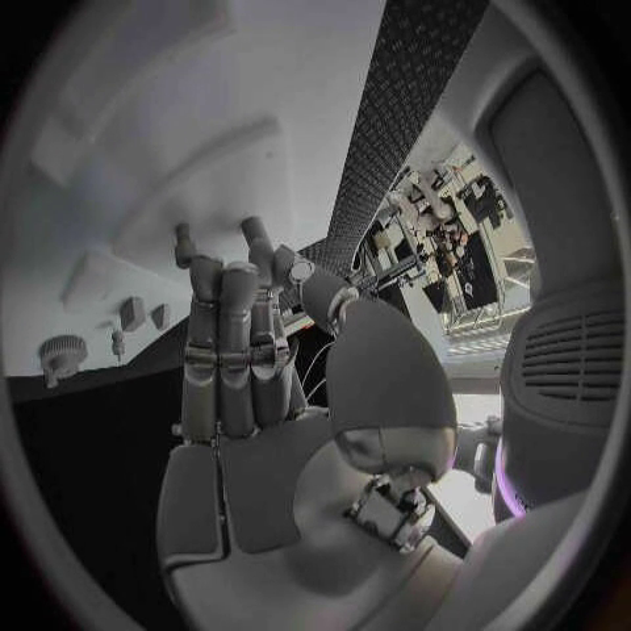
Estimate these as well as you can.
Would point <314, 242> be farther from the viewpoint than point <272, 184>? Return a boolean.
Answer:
True
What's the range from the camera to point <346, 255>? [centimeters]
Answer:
Approximately 37.9 centimeters.
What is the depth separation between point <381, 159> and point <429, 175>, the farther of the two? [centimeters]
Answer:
Approximately 156.1 centimeters.
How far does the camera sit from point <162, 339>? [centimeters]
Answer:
Approximately 23.2 centimeters.
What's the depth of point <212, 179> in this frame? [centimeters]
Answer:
Approximately 7.5 centimeters.
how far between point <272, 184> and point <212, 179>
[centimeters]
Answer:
Approximately 4.2 centimeters.
